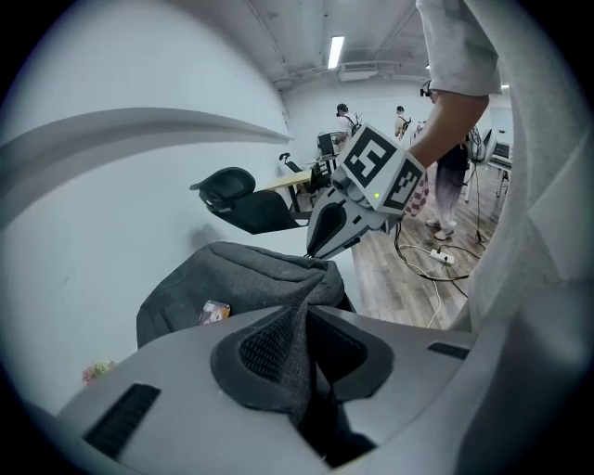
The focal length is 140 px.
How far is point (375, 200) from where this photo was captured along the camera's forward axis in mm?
126

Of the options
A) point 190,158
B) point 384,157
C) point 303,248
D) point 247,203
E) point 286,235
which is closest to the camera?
point 384,157

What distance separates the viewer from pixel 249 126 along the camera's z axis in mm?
1339

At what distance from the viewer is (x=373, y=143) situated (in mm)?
118

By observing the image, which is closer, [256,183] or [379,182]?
[379,182]

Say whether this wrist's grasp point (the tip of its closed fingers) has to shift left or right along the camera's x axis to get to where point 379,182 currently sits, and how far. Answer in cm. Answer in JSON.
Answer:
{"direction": "right", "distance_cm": 6.9}

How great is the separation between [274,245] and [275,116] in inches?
118.79

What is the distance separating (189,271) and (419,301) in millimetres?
1158

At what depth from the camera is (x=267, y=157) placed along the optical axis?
199.6 centimetres

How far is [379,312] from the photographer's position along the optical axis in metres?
0.76

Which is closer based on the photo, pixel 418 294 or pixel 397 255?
pixel 418 294

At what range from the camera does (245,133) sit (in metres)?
1.41

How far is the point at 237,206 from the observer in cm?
59.1

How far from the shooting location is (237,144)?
123.0 centimetres

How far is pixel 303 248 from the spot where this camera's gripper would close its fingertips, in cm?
29.4

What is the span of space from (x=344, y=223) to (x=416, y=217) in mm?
1733

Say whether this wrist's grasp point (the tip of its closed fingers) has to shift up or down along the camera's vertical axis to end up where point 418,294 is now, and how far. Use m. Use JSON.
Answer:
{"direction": "down", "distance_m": 0.331}

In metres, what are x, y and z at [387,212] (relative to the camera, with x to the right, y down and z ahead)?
(0.100, -0.027, 0.143)

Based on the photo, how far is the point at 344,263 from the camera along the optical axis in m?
0.31

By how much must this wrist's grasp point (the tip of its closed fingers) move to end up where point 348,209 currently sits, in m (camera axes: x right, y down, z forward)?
(0.059, -0.091, 0.073)

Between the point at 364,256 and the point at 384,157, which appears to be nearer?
the point at 384,157

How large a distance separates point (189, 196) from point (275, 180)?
1.38 meters

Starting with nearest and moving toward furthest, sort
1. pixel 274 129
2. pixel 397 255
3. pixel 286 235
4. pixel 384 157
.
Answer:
pixel 384 157
pixel 286 235
pixel 397 255
pixel 274 129

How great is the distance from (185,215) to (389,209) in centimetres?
90.8

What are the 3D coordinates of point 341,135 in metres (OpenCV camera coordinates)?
(0.789, -1.906, 2.250)

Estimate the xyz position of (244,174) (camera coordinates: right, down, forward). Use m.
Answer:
(-0.214, -0.244, 0.505)

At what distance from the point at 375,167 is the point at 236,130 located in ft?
5.66
